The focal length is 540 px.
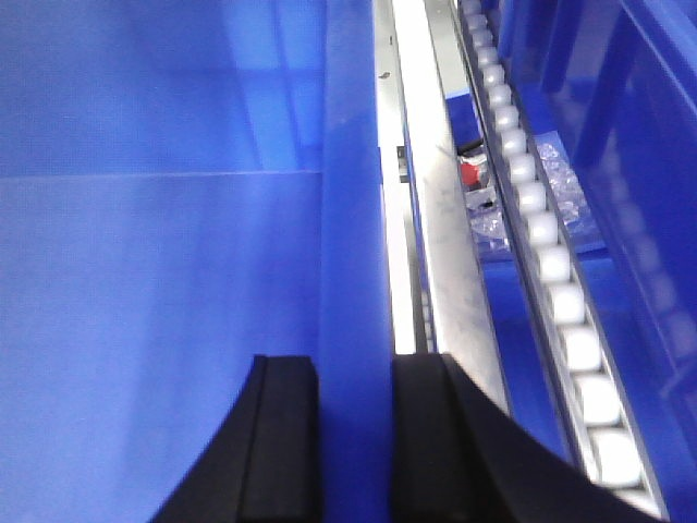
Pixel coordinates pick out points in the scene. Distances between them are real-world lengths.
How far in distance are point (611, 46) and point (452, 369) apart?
312 millimetres

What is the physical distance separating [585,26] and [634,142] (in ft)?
0.35

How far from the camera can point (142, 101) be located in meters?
0.29

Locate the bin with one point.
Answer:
[479, 196]

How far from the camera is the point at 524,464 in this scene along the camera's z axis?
72mm

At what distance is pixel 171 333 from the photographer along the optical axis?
28.2 cm

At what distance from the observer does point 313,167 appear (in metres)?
0.34

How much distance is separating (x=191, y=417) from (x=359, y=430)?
0.631 ft

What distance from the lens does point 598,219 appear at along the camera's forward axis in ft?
1.17

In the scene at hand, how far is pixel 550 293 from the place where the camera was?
1.261 ft

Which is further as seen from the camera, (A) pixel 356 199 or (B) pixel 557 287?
(B) pixel 557 287

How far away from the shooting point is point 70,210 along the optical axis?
32.2 cm

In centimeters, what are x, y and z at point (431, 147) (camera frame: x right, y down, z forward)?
(7.2, -8.3, 44.3)

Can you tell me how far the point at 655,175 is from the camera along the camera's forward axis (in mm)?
299

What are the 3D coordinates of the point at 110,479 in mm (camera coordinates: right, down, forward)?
(-110, 109, 251)

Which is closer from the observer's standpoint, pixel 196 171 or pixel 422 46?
pixel 196 171

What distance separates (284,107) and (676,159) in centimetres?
20.3
